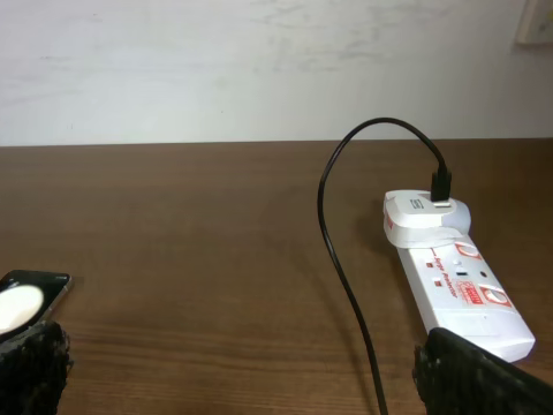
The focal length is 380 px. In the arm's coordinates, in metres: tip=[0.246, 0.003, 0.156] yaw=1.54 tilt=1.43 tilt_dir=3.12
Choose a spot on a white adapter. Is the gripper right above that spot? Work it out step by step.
White adapter: at (463, 301)
Going straight down, the gripper lands: below the image
Error right in the image ≈ 0.157 m
Error up in the image ≈ 0.142 m
Image right, in the arm's axes = (cos(yaw), sin(yaw)) = (cos(1.54), sin(1.54)) = (0.031, 1.000)
Image up, in the arm's axes = (-sin(yaw), cos(yaw)) = (-1.000, 0.031)
Move = error right × image right + error up × image up = 0.157 × (0.031, 1.000) + 0.142 × (-1.000, 0.031) = (-0.137, 0.161) m
Goal = tip + move = (0.246, 0.003) + (-0.137, 0.161) = (0.109, 0.164) m
Distance to move = √((-0.137)² + 0.161²) = 0.211 m
Lined up (within 0.02 m)? 0.211 ≥ 0.02, so no
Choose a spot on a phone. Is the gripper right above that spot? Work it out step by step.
Phone: at (25, 294)
Going straight down, the gripper lands: below the image
Error right in the image ≈ -0.219 m
Error up in the image ≈ 0.186 m
Image right, in the arm's axes = (cos(yaw), sin(yaw)) = (cos(1.54), sin(1.54)) = (0.031, 1.000)
Image up, in the arm's axes = (-sin(yaw), cos(yaw)) = (-1.000, 0.031)
Move = error right × image right + error up × image up = -0.219 × (0.031, 1.000) + 0.186 × (-1.000, 0.031) = (-0.193, -0.213) m
Goal = tip + move = (0.246, 0.003) + (-0.193, -0.213) = (0.053, -0.210) m
Distance to move = √((-0.193)² + (-0.213)²) = 0.287 m
Lined up (within 0.02 m)? 0.287 ≥ 0.02, so no
